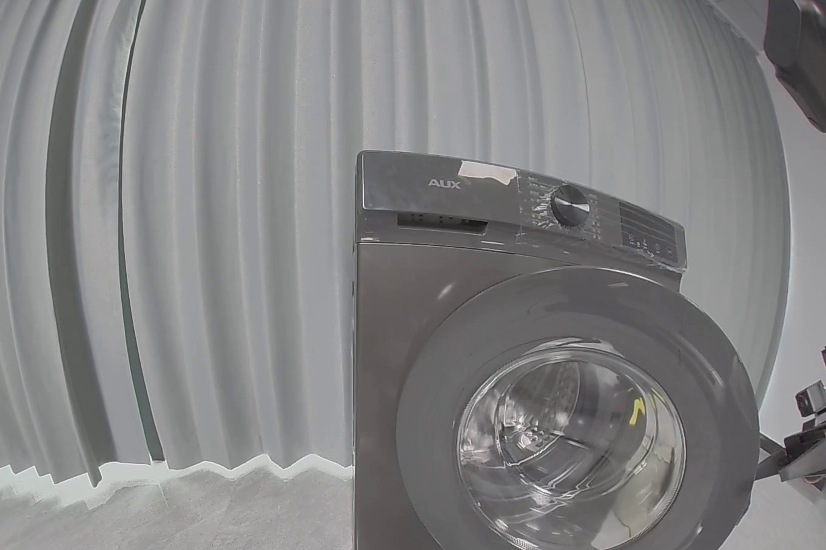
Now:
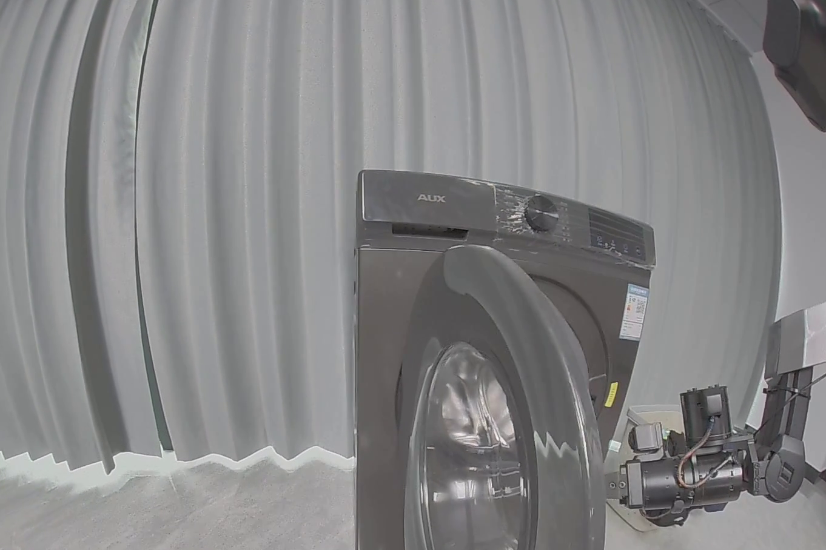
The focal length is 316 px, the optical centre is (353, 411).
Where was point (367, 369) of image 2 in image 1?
[367, 384]
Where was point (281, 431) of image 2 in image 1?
[276, 438]
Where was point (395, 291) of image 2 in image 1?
[401, 294]
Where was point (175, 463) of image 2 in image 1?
[166, 472]
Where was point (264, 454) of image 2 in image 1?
[258, 462]
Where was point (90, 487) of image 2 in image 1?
[76, 500]
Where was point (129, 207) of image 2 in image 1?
[113, 204]
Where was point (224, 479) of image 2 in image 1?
[215, 492]
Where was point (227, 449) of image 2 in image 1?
[220, 457]
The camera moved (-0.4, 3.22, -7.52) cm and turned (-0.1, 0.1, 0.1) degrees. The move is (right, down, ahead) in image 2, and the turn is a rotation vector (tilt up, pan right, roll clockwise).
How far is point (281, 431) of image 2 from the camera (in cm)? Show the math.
Match in image 1: (276, 438)
Lens distortion: small
Corrected for the turn = (276, 438) rotated by (0.1, -0.1, -0.1) degrees = (275, 438)
Parallax in y = 438 - 431 = 7 px, too small to triangulate
Depth ~ 111.8 cm
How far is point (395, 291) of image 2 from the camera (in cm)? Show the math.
Match in image 1: (401, 294)
Lens distortion: small
Corrected for the turn = (401, 294) rotated by (0.1, -0.1, -0.1) degrees = (400, 293)
Parallax in x = 400 - 395 = 5 px, too small to triangulate
Depth ~ 48.0 cm
